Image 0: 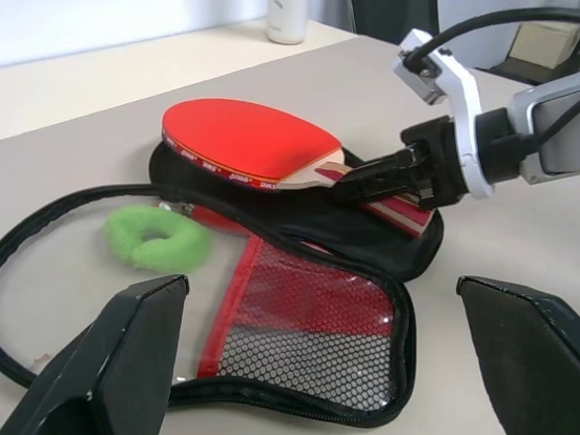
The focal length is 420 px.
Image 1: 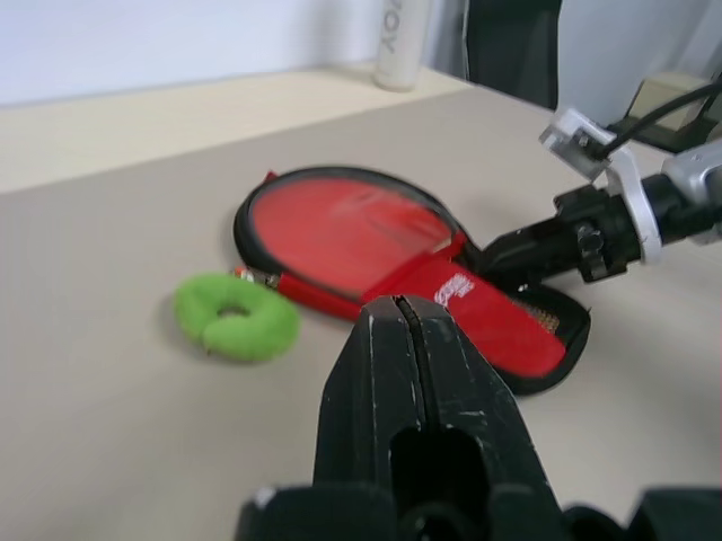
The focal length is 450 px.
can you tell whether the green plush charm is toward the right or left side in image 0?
left

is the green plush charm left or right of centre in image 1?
left

